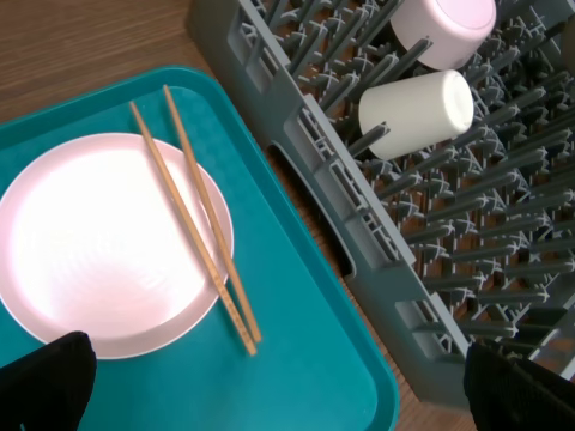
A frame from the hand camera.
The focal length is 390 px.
Which is nearest the camera out of pixel (501, 214) and pixel (464, 119)? pixel (464, 119)
Depth-wise, which is further back, pixel (232, 91) or pixel (243, 411)? pixel (232, 91)
How far away does pixel (365, 77) sit from the point where this was shot? I need it in cm. 40.2
Would you say pixel (309, 248) sits under 90 cm away from the camera? Write 1 for yes and 0 for no. 1
Would you say pixel (306, 339) sits under 20 cm away from the camera? Write 1 for yes and 0 for no. 0
How far are pixel (309, 248) and pixel (464, 119) from each other? I need it in cm. 18.1
what's the real distance pixel (243, 411) to pixel (365, 77)
I need it in cm. 34.1
